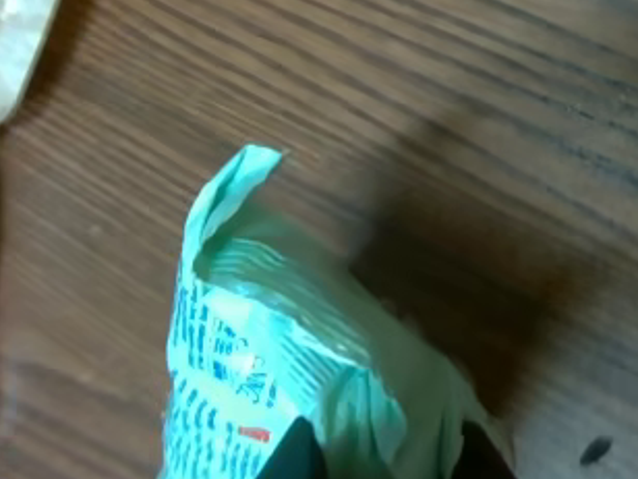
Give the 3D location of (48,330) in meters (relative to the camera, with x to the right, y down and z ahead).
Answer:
(-0.086, 0.029, 0.233)

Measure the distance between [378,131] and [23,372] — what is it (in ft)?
0.521

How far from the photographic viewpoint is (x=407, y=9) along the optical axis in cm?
14.7

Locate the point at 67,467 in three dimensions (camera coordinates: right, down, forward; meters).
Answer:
(-0.084, 0.077, 0.243)

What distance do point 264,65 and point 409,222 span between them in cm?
5.4

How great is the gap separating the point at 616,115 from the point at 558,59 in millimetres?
17

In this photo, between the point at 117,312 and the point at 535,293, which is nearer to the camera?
the point at 535,293

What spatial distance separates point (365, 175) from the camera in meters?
0.161

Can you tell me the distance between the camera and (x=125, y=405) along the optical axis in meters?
0.221

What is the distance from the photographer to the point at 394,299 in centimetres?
16.3

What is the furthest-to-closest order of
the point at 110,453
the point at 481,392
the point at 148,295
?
1. the point at 110,453
2. the point at 148,295
3. the point at 481,392

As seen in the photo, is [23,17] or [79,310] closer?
[23,17]

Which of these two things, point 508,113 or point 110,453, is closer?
point 508,113

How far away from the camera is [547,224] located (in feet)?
0.460

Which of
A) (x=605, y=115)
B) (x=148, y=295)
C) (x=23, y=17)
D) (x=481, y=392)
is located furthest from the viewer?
(x=148, y=295)

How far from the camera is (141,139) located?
0.195m

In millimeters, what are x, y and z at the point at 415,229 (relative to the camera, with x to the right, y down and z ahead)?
(23, -3, 157)

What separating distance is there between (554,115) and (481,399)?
0.224ft

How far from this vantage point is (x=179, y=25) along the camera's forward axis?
0.180 meters

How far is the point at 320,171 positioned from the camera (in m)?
0.167

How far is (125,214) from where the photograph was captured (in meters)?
0.204

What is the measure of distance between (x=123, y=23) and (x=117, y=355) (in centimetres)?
9.9
